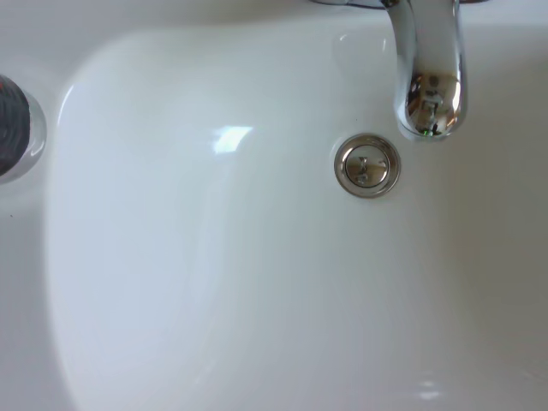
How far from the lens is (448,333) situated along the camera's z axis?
35.3 cm
